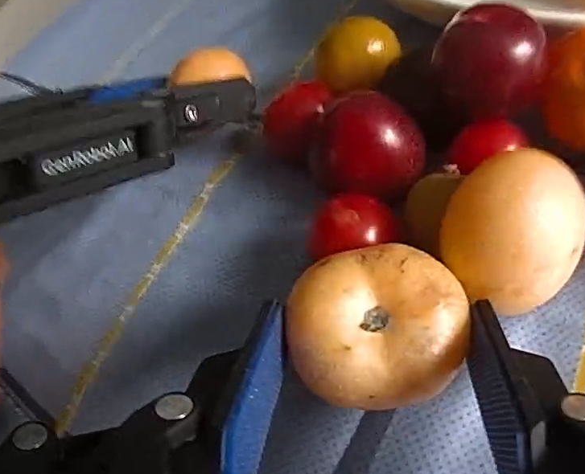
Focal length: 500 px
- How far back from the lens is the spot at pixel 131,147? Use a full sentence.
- From the viewpoint of this photo, the spot at pixel 131,147 is 126 millimetres away.
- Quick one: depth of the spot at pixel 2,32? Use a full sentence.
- The distance from the camera to the spot at pixel 2,32 is 1024 millimetres.
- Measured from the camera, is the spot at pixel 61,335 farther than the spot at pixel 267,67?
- No
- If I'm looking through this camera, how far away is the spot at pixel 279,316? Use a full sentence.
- The distance between the lens and the spot at pixel 279,316 is 119 millimetres.
